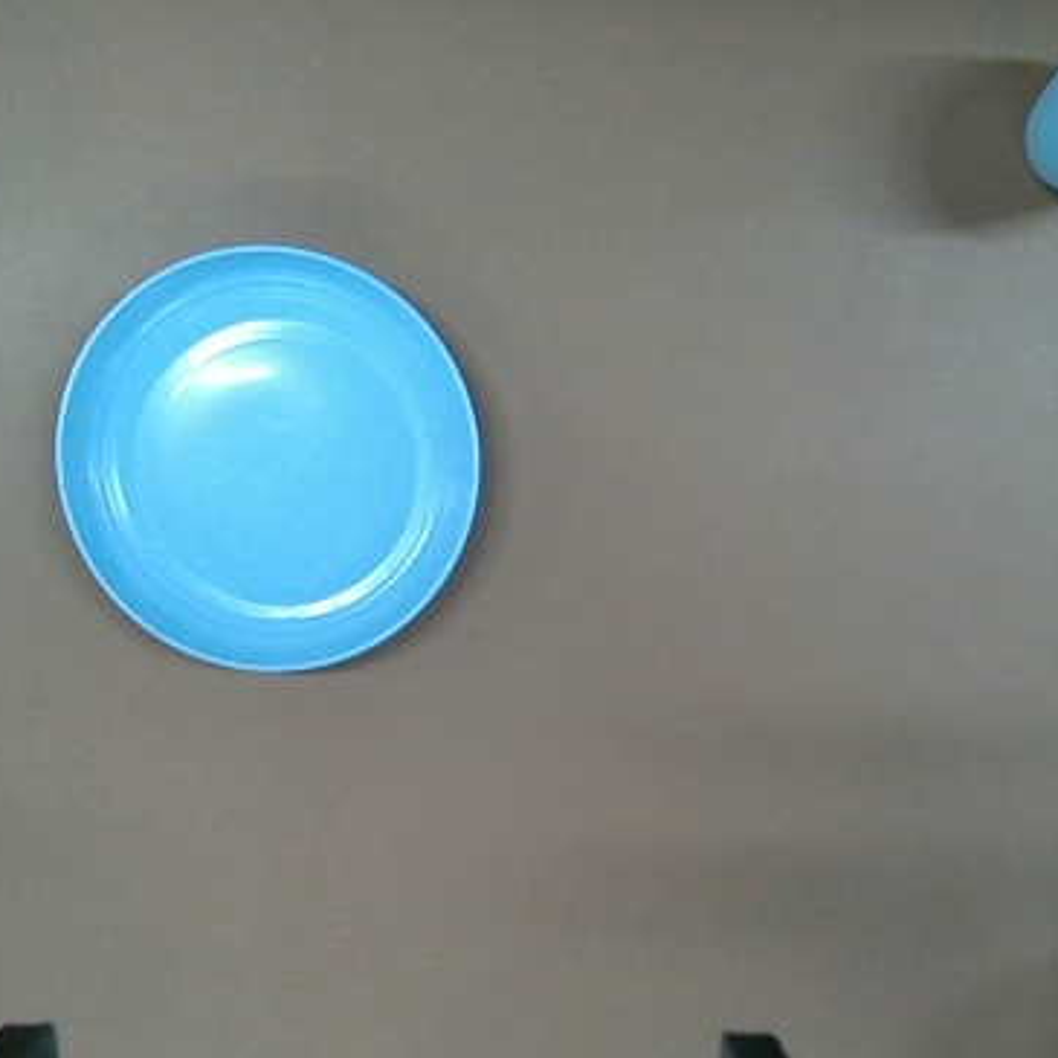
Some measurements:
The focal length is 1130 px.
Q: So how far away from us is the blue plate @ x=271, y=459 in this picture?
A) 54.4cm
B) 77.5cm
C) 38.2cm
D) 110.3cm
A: A) 54.4cm
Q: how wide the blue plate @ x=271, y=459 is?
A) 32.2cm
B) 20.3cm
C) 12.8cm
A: B) 20.3cm
